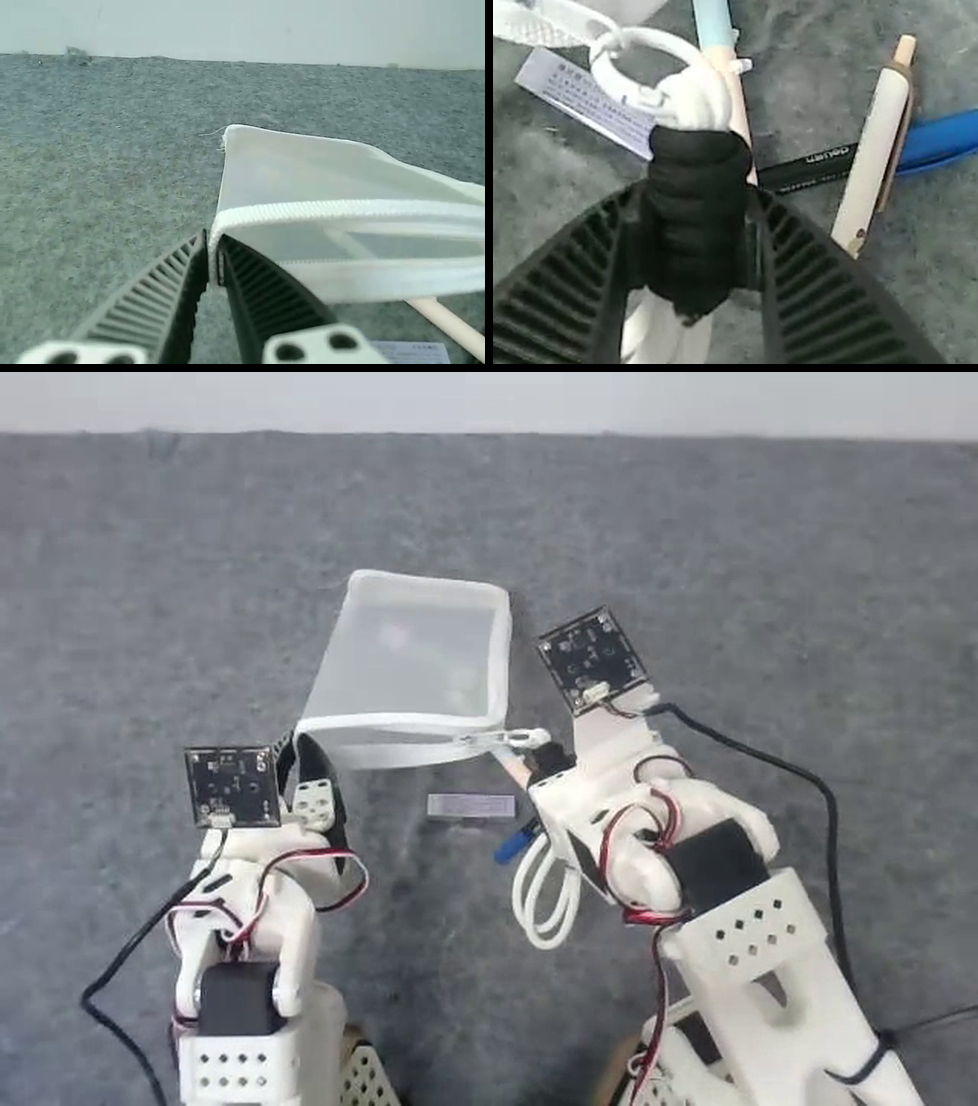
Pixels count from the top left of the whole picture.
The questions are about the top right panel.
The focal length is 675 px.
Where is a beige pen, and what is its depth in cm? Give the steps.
Pixel: (876, 142)
Endpoints: (860, 139), (899, 151)
Size in pixels = sqrt((899 - 860)**2 + (151 - 139)**2) = 41 px
Real size ~ 1.4 cm
Depth = focal length * real size / size in pixels = 675 * 1.4 / 41 = 23.0 cm
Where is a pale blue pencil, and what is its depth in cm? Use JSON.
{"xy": [709, 5], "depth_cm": 24.1}
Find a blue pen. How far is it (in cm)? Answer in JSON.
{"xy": [940, 142], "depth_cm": 23.7}
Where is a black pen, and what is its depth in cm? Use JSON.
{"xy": [802, 170], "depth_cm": 23.4}
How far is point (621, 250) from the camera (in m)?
0.11
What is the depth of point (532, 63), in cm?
23.4
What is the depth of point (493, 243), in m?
0.23
